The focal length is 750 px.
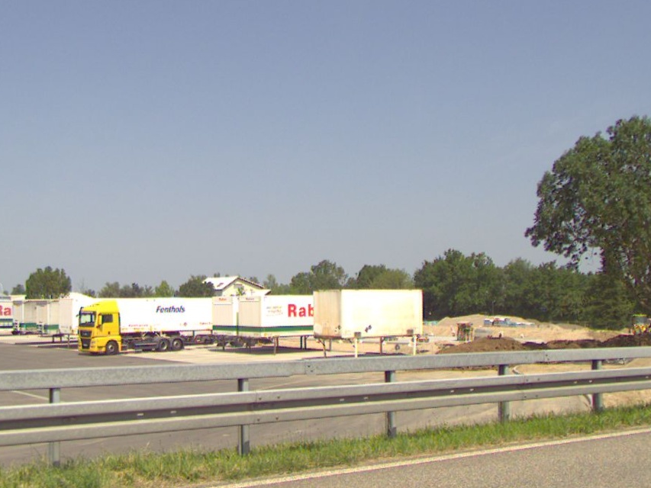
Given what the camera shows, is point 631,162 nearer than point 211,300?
Yes

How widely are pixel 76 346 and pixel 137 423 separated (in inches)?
1947

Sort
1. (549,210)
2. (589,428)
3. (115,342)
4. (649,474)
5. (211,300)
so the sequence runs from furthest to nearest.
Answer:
(211,300) → (115,342) → (549,210) → (589,428) → (649,474)

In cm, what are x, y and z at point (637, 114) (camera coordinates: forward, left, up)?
(4019, -1459, 586)

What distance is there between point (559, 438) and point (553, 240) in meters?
35.1

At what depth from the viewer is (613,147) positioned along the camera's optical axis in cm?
4026

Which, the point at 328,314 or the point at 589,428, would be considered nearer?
the point at 589,428

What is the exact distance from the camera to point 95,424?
5999mm

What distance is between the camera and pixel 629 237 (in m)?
40.4

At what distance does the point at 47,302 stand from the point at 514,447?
57637 millimetres

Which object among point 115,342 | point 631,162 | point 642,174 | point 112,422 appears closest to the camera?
point 112,422

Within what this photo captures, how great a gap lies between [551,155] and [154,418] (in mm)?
38493

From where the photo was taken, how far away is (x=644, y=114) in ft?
132

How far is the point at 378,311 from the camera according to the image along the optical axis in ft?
160

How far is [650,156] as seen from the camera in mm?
38347

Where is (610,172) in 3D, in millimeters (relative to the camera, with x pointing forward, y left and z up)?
(38715, -12933, 3124)

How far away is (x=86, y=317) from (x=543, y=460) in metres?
47.8

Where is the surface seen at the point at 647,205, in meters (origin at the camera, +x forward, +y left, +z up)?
(37.66, -14.18, 1.57)

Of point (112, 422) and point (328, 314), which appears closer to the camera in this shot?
point (112, 422)

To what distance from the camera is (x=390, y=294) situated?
163 ft

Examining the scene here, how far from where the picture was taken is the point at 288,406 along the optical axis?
7396 mm

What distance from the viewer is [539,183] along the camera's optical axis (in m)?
42.1

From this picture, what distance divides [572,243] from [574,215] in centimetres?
211
